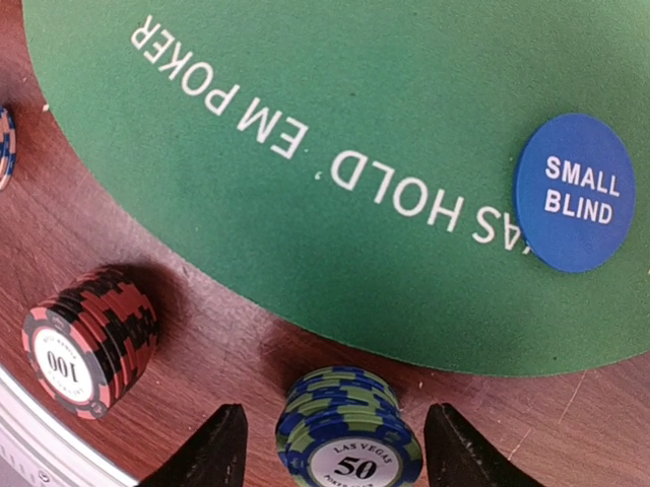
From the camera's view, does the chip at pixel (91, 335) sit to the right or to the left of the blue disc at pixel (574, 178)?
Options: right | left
left
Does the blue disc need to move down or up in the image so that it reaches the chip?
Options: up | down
down
